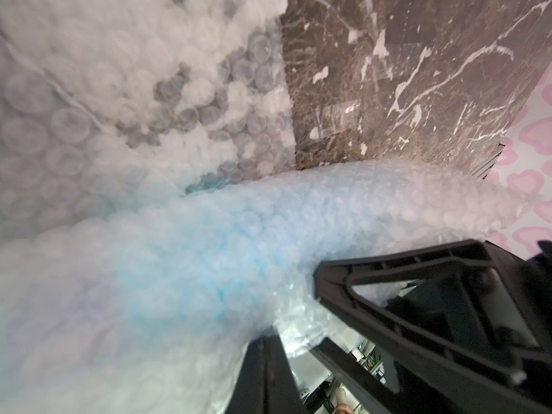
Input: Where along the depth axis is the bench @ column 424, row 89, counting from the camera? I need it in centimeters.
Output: 19.4cm
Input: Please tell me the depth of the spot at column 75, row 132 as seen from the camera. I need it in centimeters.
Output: 7.1cm
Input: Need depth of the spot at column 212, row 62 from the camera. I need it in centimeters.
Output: 8.5cm
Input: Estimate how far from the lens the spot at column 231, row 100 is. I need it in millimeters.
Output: 98mm
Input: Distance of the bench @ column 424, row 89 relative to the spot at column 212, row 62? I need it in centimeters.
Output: 18.5cm
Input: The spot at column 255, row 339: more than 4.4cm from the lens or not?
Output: Yes
